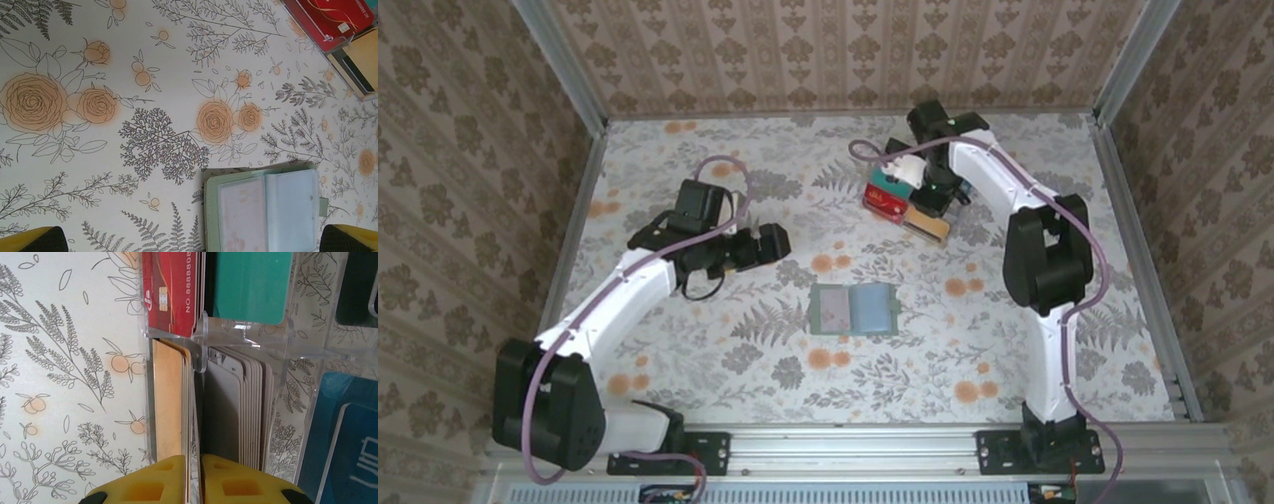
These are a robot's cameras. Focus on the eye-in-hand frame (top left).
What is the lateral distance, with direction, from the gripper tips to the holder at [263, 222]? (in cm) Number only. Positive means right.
7.4
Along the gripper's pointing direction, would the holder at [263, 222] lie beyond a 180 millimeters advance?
no
